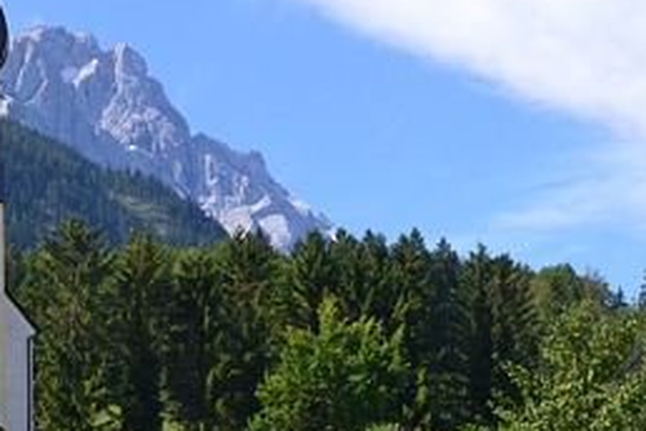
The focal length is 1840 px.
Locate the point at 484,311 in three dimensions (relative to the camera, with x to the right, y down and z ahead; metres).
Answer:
(6.52, 3.88, 74.20)

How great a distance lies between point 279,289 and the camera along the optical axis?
249ft

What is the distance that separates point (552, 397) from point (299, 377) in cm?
3922

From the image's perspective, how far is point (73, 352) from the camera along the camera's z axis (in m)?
67.6

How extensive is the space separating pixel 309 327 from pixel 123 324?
9122 mm

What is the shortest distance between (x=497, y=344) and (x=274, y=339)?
9.04m

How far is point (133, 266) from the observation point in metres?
67.1

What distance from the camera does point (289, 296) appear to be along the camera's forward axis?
241 ft

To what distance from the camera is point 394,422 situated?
69119 mm

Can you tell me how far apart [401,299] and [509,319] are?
4756 millimetres

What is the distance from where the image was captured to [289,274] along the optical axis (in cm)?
7660

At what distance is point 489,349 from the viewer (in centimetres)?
7365

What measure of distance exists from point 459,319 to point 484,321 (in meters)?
1.42

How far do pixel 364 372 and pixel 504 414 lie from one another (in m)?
39.5

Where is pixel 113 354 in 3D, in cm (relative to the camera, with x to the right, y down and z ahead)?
(-754, 504, 6712)

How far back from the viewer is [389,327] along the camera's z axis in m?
73.8

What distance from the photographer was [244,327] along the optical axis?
68.8 meters

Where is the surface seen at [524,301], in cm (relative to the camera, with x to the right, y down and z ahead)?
(853, 364, 7771)
